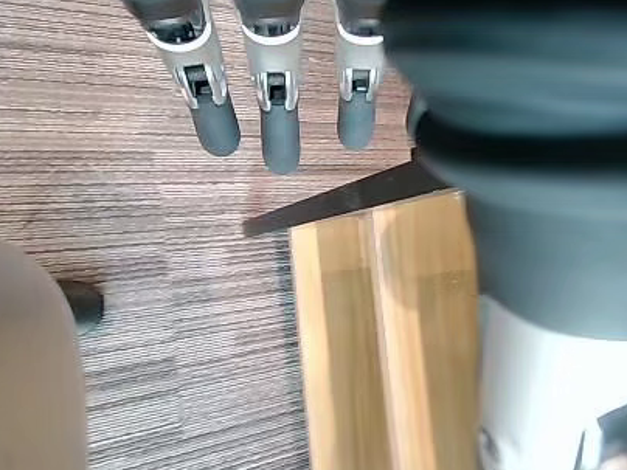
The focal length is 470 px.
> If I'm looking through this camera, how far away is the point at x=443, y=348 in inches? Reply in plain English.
Close to 14.2 inches.
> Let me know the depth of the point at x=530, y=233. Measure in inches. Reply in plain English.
2.4 inches from the camera.
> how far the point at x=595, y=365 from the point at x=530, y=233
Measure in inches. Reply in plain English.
The distance is about 0.9 inches.
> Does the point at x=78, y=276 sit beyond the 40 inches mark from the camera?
no
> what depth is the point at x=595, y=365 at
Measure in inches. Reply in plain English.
Its depth is about 2.6 inches.
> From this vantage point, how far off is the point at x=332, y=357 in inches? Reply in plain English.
Its depth is about 20.5 inches.
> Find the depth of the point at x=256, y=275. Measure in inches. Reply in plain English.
Depth: 23.7 inches.
